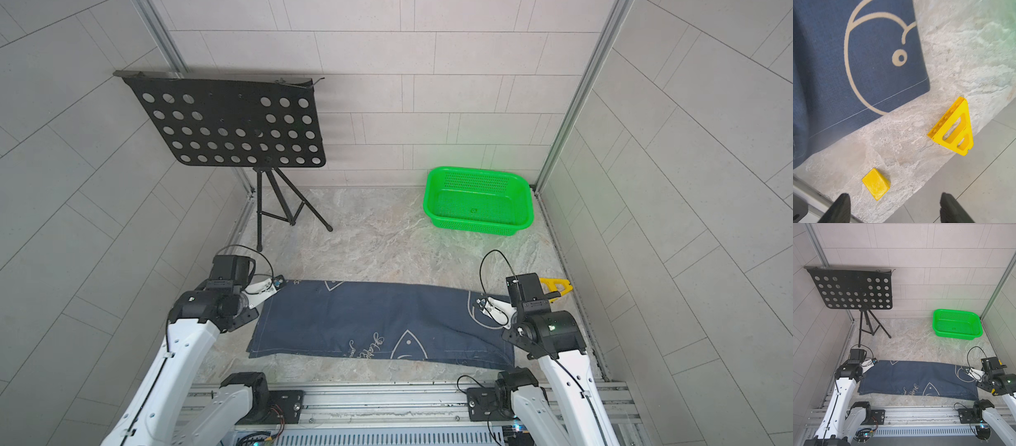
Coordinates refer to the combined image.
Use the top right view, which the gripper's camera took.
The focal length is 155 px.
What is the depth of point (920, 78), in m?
0.22
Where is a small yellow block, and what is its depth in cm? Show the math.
Location: (876, 184)
Edges: (866, 174), (885, 193)
Size in pixels = sqrt((885 - 866)**2 + (193 - 174)**2) = 27 px
True size ~ 4.4 cm
Distance = focal length * true size / size in pixels = 155 * 4.4 / 27 = 25.3 cm
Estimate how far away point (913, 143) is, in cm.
29.0
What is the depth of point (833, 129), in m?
0.20
